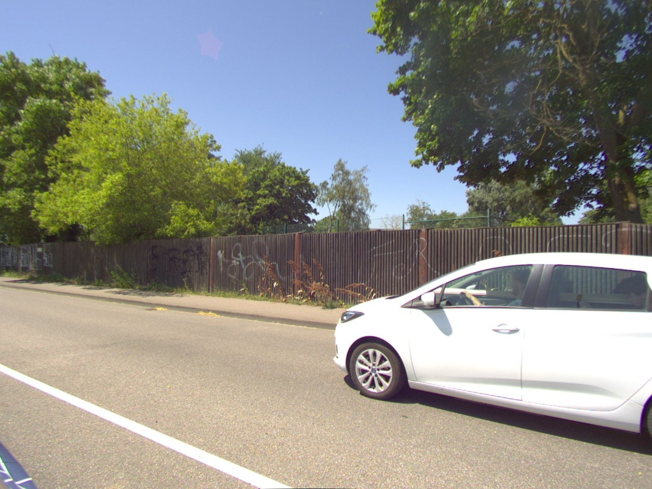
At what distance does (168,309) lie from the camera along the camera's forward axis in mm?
11828

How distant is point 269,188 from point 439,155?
2025 inches

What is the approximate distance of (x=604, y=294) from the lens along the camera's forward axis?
3.83 metres

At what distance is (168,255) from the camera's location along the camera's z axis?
16.1 m

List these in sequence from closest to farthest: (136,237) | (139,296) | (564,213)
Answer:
(139,296)
(136,237)
(564,213)

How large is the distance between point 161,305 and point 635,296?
11611mm

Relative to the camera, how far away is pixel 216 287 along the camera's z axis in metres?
14.4

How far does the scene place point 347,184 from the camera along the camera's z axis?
78645mm

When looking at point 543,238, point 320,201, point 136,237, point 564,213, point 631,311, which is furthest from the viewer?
point 320,201

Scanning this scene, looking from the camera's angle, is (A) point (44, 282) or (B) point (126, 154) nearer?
(B) point (126, 154)

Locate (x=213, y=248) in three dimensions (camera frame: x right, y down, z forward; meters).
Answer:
(-4.06, 0.15, 14.55)

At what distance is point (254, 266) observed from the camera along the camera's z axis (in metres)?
13.4

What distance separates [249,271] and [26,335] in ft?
22.3

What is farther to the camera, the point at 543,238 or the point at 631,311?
the point at 543,238

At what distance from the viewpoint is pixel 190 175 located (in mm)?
17115

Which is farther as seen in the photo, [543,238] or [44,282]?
[44,282]

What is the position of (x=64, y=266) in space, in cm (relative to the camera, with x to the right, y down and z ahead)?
(-1392, 113, 2120)

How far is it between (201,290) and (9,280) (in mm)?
16304

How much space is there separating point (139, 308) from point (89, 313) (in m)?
1.69

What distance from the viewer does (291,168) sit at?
6727 cm

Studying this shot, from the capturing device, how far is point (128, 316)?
10504mm

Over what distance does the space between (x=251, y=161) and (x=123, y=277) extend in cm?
5517

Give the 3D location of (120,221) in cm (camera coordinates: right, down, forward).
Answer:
(-826, -92, 1610)
